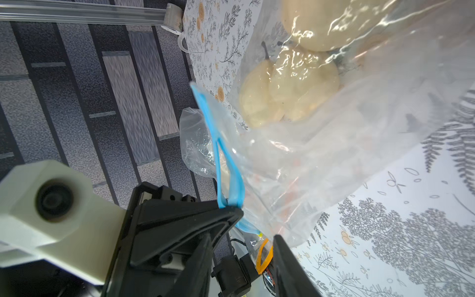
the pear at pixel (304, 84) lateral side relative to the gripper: Right.
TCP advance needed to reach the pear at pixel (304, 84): 4.9 in.
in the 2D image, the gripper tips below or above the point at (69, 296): Above.
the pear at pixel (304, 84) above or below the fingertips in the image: Above.
